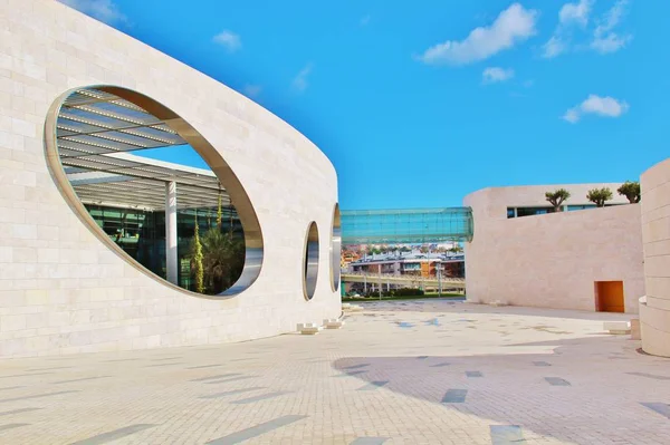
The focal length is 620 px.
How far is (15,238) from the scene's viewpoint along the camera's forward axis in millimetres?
10953

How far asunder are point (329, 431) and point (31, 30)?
9633 mm

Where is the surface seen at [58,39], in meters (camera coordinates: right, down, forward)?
(-5.28, -3.50, 11.91)

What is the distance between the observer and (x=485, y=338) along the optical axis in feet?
65.1

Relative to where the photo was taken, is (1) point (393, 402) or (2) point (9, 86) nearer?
(1) point (393, 402)

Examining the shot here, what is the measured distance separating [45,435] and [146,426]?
2.87ft

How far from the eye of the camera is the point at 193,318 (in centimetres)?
1536

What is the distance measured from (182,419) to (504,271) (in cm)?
3625

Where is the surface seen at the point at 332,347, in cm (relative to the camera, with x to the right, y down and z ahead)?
(-7, 310, 1546)

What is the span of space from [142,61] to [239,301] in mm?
7171

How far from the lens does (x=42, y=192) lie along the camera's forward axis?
11383 millimetres

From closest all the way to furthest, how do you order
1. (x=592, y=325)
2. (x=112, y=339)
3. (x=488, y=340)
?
1. (x=112, y=339)
2. (x=488, y=340)
3. (x=592, y=325)

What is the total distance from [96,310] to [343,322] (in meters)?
15.7

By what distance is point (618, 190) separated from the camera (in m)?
40.3

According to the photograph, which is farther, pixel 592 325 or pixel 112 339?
pixel 592 325

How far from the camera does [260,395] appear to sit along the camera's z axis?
759 cm

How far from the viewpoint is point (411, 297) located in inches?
2249

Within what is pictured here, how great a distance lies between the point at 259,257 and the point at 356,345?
15.5 ft

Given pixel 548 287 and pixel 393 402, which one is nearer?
pixel 393 402

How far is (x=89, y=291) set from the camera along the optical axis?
12.2 m

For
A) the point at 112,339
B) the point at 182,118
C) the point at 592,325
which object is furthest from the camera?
the point at 592,325

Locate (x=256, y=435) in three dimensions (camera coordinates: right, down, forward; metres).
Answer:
(-0.70, 1.89, 5.52)

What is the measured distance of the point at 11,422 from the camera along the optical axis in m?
6.09
